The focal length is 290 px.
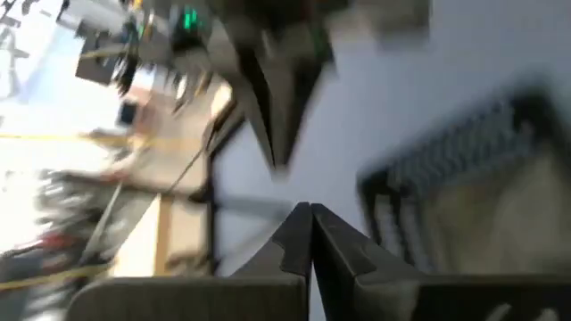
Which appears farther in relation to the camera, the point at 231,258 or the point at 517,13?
the point at 231,258

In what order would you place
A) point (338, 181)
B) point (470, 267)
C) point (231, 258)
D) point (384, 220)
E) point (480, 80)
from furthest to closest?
point (231, 258) > point (338, 181) > point (384, 220) > point (480, 80) > point (470, 267)

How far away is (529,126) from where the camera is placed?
0.563ft

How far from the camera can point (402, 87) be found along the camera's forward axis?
0.842 feet

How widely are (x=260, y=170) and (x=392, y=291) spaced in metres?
0.38

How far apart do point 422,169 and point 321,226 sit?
16.5 centimetres

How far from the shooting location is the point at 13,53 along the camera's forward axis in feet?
6.42

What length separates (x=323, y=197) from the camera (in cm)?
30.5

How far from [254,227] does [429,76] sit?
0.28 meters

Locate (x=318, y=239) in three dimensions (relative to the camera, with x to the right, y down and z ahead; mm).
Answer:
(10, 24, 91)

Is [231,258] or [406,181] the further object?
[231,258]

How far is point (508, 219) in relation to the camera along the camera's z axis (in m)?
0.17

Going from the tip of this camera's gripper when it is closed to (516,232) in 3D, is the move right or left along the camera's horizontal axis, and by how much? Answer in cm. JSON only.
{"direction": "right", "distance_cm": 12.2}

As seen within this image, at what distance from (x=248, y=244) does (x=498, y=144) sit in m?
0.32

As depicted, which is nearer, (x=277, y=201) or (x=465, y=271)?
(x=465, y=271)

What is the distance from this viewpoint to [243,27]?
16.2 centimetres

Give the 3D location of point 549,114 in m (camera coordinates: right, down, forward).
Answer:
(0.151, -0.029, 0.165)

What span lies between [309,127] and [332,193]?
0.10 m

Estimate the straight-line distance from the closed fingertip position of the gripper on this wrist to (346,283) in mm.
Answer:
43

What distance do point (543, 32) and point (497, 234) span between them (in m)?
0.13

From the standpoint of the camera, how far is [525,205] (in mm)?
165

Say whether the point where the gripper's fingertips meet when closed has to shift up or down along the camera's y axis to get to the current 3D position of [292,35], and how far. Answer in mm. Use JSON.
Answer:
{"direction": "up", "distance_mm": 90}

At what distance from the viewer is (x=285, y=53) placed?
16.2 centimetres

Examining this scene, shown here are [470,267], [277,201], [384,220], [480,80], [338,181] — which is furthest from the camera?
[277,201]

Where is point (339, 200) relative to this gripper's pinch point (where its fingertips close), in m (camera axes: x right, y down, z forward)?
(0.041, 0.017, 0.176)

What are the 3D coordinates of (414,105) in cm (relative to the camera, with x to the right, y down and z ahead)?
(10.7, -4.9, 24.3)

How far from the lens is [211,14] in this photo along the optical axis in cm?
16.6
